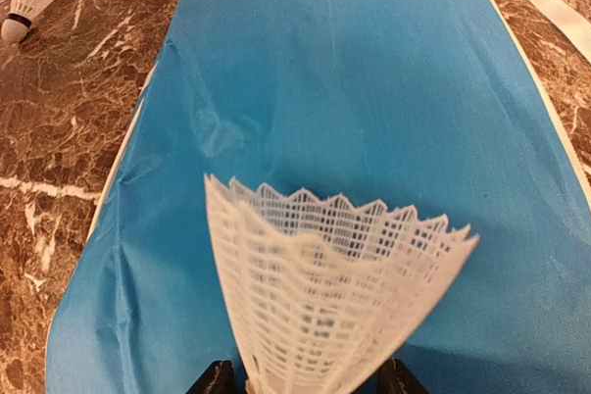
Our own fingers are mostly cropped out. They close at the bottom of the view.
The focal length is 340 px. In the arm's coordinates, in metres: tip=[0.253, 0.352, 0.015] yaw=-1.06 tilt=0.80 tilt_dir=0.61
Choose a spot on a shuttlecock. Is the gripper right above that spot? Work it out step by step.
Shuttlecock: pixel (329, 281)
Going straight down, the gripper lands at: (305, 377)
Gap right in the image ≈ 0.008 m
Gap up in the image ≈ 0.025 m
Image right, in the arm's axes = (cos(yaw), sin(yaw)) = (cos(-1.06), sin(-1.06)) = (0.489, -0.872)
Image up, in the arm's axes = (-sin(yaw), cos(yaw)) = (0.872, 0.489)
Move = gap right · image right + gap up · image up = 0.008 · (0.489, -0.872) + 0.025 · (0.872, 0.489) = (0.026, 0.005) m
Target = tip + move = (0.253, 0.352) + (0.026, 0.005) = (0.279, 0.357) m
Length of the move = √(0.026² + 0.005²) = 0.026 m
Lined up (within 0.02 m)? 0.026 ≥ 0.02, so no
